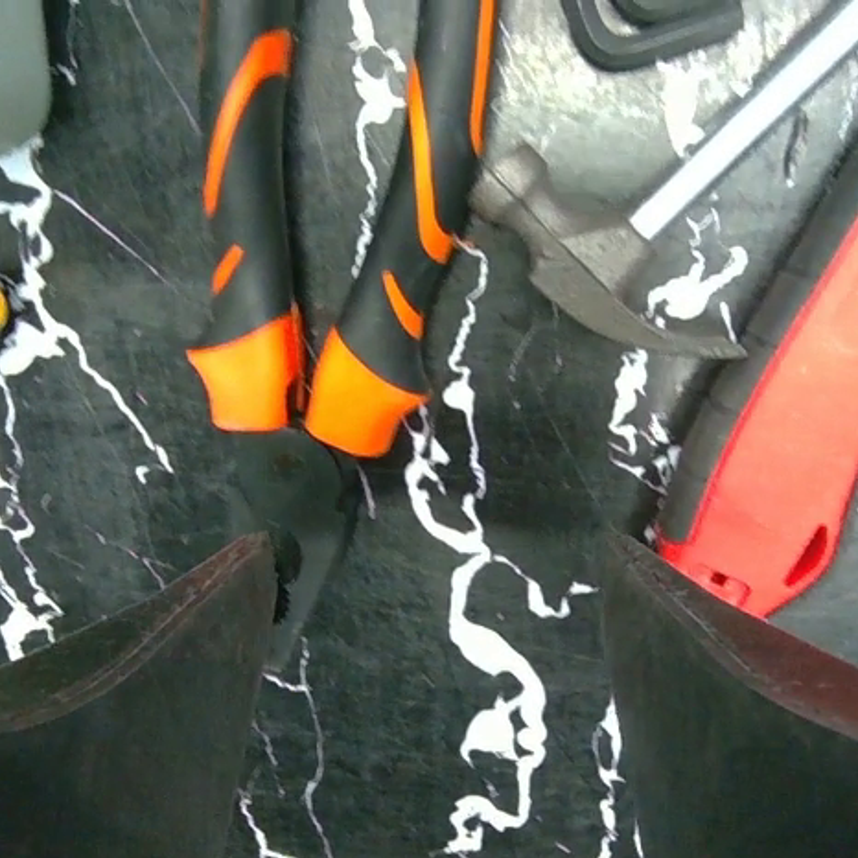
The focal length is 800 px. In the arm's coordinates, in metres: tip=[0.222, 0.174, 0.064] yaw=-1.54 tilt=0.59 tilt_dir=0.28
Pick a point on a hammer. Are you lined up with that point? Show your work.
Hammer: at (590, 249)
Going straight down, the gripper lands at: (468, 464)
Error right in the image ~ 0.027 m
Error up in the image ~ 0.052 m
Image right, in the arm's axes = (cos(yaw), sin(yaw)) = (cos(-1.54), sin(-1.54)) = (0.031, -1.000)
Image up, in the arm's axes = (-sin(yaw), cos(yaw)) = (1.000, 0.031)
Move = error right * image right + error up * image up = 0.027 * (0.031, -1.000) + 0.052 * (1.000, 0.031) = (0.053, -0.025) m
Target = tip + move = (0.222, 0.174) + (0.053, -0.025) = (0.275, 0.149) m
Length of the move = sqrt(0.053**2 + (-0.025)**2) = 0.059 m
Lined up (within 0.02 m)? 0.059 >= 0.02, so no
